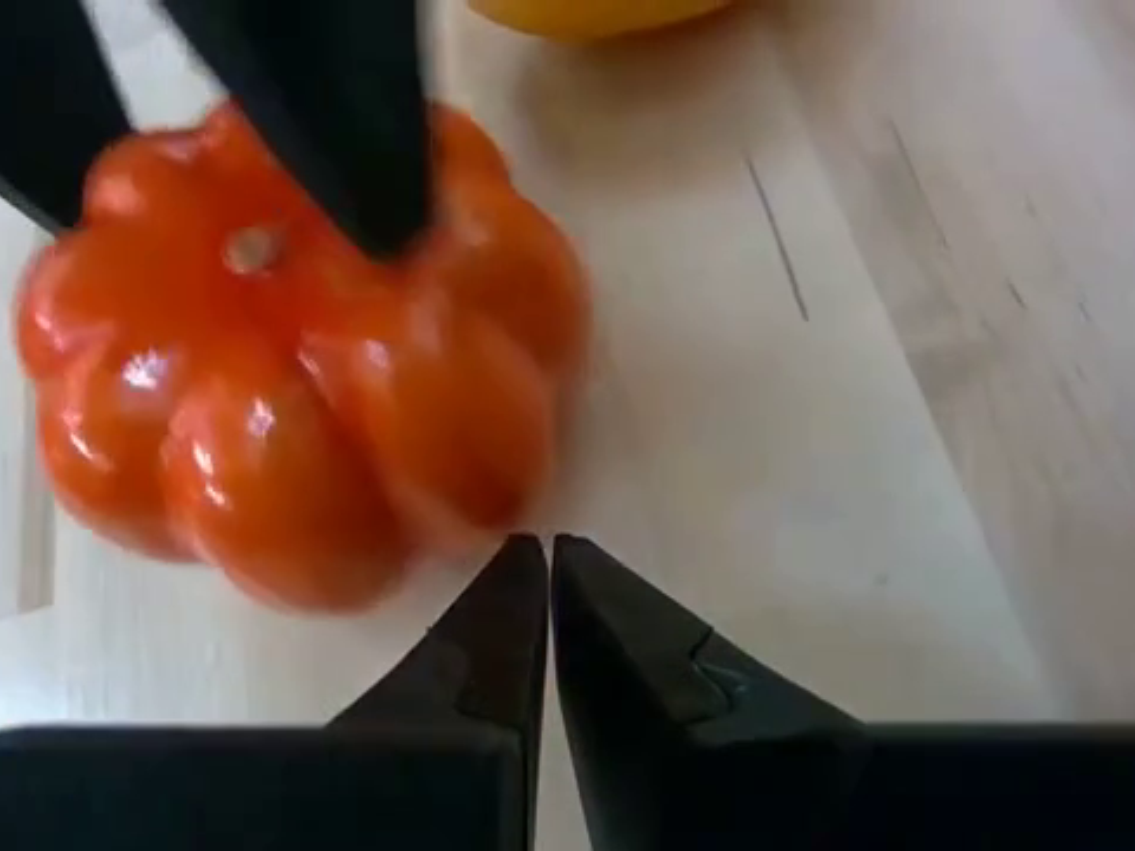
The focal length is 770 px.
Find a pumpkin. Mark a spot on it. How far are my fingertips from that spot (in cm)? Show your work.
Where the fingertips would meet: at (548, 566), depth ≈ 11.0 cm
Pumpkin: at (299, 391), depth ≈ 8.9 cm
Forward = object depth − fingertip depth = 8.9 − 11.0 = -2.1 cm
Right of the fingertips ≈ -3.1 cm
Down from the fingertips ≈ -2.4 cm
Distance = √(forward² + right² + down²) = √((-2.1)² + (-3.1)² + (-2.4)²) = 4.4 cm
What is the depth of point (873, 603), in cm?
11.2
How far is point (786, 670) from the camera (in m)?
0.11
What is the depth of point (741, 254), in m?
0.14
